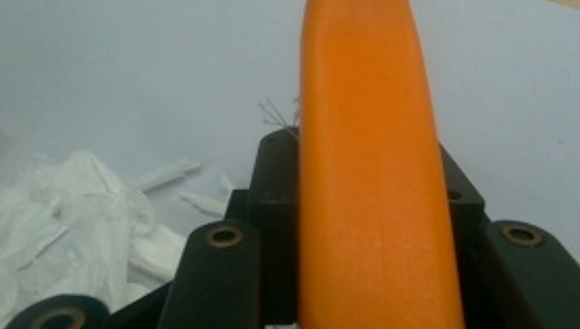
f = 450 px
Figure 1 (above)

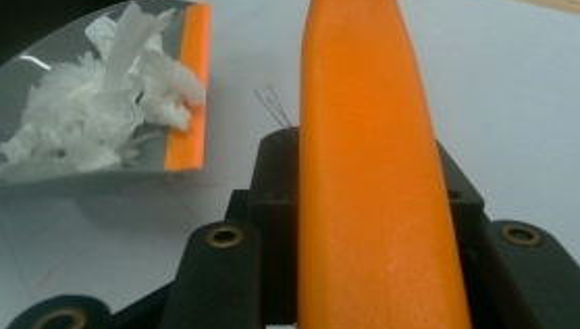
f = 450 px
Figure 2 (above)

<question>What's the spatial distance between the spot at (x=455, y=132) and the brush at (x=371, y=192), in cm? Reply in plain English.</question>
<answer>The distance separating the spot at (x=455, y=132) and the brush at (x=371, y=192) is roughly 21.5 cm.</answer>
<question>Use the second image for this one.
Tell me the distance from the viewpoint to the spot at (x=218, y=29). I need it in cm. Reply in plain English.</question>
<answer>The z-distance from the camera to the spot at (x=218, y=29) is 41.5 cm.</answer>
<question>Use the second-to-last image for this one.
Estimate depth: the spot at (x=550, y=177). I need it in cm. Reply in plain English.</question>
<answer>The image puts the spot at (x=550, y=177) at a depth of 18.4 cm.</answer>
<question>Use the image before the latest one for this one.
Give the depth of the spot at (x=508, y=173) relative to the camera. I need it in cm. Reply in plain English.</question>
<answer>The distance from the camera to the spot at (x=508, y=173) comes out to 18.8 cm.</answer>
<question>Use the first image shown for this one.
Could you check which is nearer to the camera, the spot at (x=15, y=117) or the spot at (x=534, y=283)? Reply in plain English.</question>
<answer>When the spot at (x=15, y=117) and the spot at (x=534, y=283) are compared by distance to the camera, the closer is the spot at (x=534, y=283).</answer>
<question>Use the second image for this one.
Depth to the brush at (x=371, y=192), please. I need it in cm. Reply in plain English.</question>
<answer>The camera is separated from the brush at (x=371, y=192) by 7.5 cm.</answer>
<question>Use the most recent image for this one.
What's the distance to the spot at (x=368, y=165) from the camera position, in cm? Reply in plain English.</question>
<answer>The estimated depth of the spot at (x=368, y=165) from the camera is 7.7 cm.</answer>
